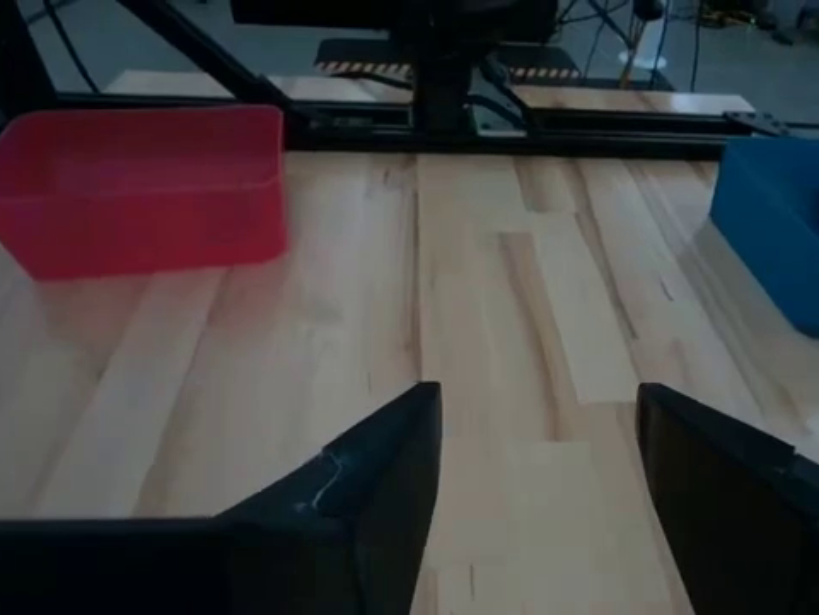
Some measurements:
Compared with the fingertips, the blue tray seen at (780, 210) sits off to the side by 7.9 in to the right.
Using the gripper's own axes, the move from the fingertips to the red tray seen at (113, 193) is 9.4 in to the left, 0.2 in up and 9.6 in forward.
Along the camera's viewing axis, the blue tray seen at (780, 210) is 15.5 in out.
